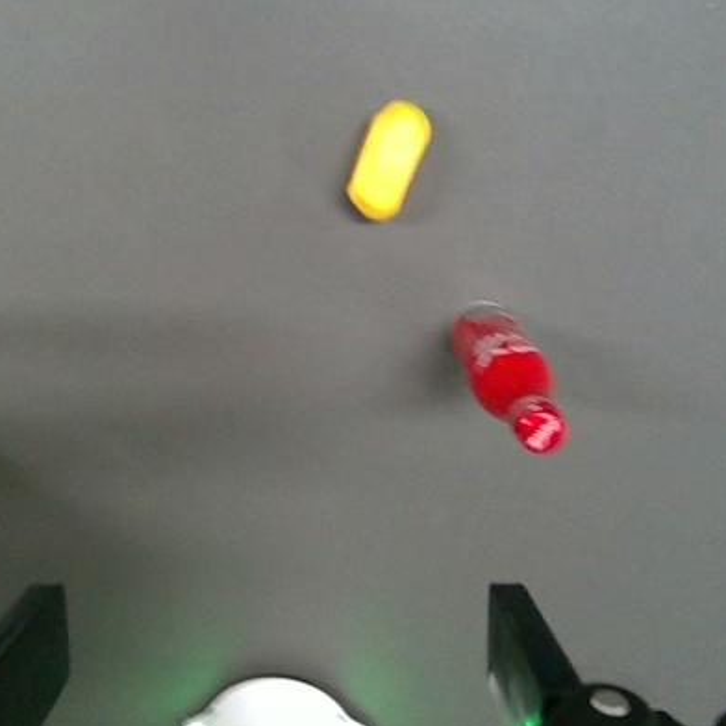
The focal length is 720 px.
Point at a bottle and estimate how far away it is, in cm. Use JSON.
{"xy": [510, 375], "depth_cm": 44.6}
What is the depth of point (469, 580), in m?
0.650
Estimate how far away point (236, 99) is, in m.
0.516
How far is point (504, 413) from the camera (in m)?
0.436
